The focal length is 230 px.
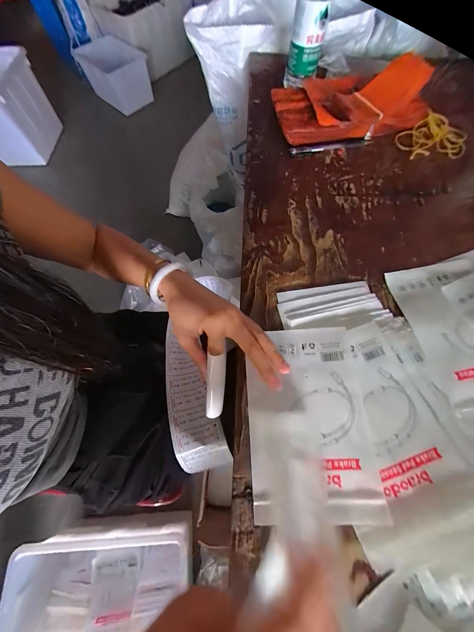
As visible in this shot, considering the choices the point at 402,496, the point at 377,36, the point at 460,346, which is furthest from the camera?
the point at 377,36

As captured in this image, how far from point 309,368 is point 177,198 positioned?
1.248m

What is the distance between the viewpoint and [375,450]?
0.792ft

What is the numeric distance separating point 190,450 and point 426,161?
2.136ft

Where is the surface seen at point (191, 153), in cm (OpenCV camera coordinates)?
(-20.8, -74.4, 103.2)

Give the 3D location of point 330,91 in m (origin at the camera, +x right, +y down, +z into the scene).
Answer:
(0.178, -0.425, 0.427)

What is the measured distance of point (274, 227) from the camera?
36.7 cm

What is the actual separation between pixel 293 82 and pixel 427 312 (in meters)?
0.512

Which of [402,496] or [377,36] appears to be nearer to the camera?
[402,496]

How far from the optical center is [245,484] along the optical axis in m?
0.240

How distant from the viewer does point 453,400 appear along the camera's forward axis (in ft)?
0.842

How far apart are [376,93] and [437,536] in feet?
2.142

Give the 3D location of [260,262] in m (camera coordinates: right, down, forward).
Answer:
(0.035, -0.080, 0.335)

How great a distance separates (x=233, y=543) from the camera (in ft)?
0.736

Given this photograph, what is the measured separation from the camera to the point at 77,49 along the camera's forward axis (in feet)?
5.208

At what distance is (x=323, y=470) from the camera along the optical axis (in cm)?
23.8

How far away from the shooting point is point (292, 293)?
317 millimetres

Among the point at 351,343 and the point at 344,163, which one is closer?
the point at 351,343

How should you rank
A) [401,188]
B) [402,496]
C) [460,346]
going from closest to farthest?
[402,496] → [460,346] → [401,188]

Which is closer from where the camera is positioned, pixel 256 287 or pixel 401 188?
pixel 256 287

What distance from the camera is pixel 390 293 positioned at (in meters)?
0.317

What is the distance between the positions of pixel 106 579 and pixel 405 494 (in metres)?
1.004
